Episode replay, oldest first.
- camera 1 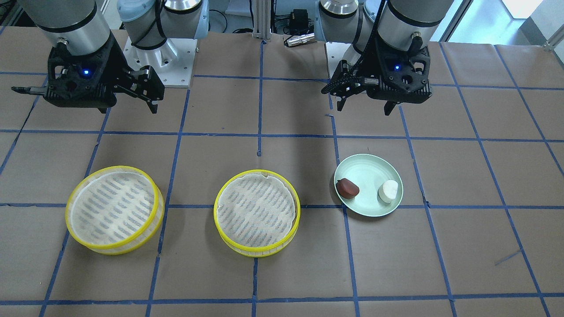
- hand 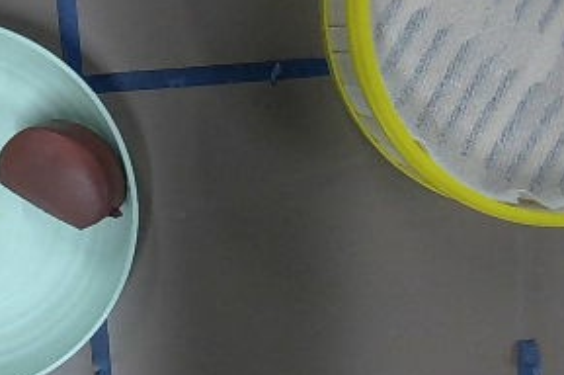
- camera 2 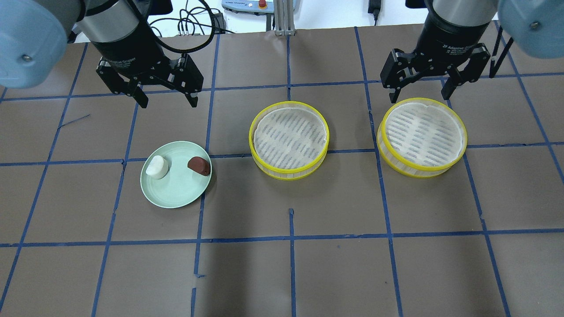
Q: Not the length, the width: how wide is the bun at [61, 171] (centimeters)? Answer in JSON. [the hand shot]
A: {"value_cm": 6.3}
